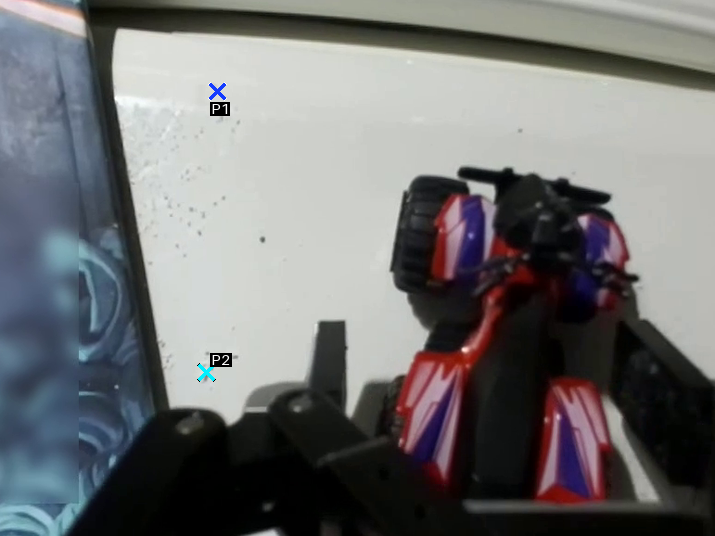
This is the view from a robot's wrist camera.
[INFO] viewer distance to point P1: 19.9 cm
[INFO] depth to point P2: 18.3 cm
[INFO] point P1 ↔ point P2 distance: 8.1 cm
